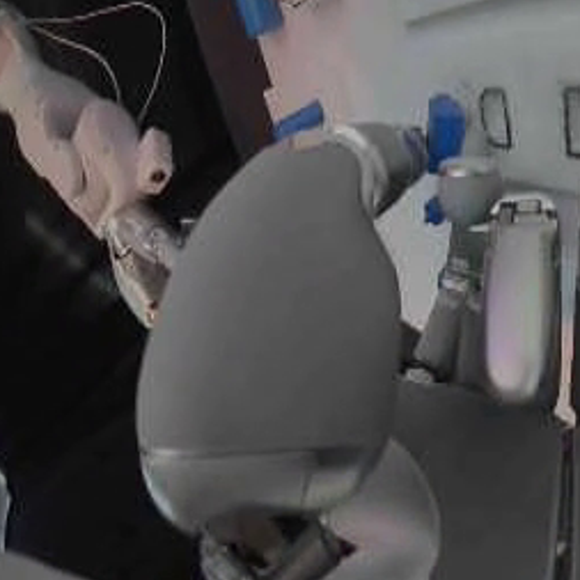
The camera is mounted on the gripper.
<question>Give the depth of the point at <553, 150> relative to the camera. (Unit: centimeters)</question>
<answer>8.2 centimeters.</answer>
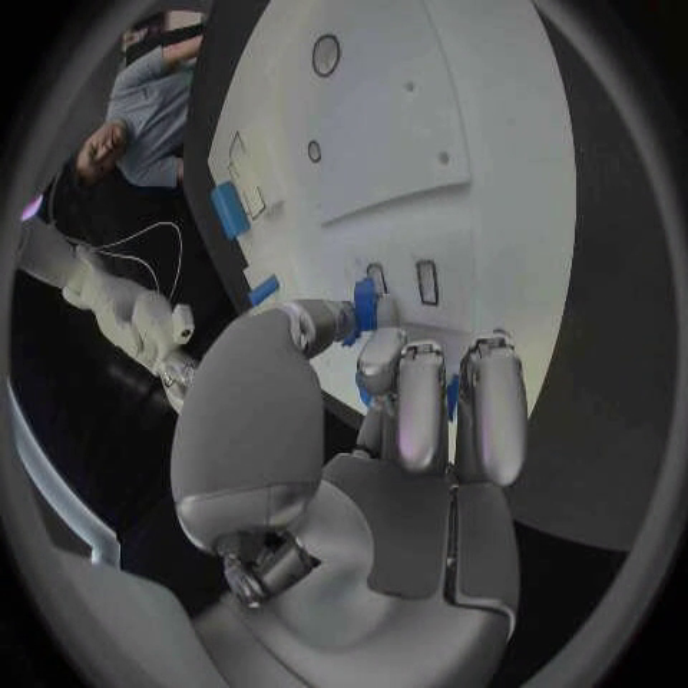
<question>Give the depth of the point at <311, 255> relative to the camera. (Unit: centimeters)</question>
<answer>17.0 centimeters.</answer>
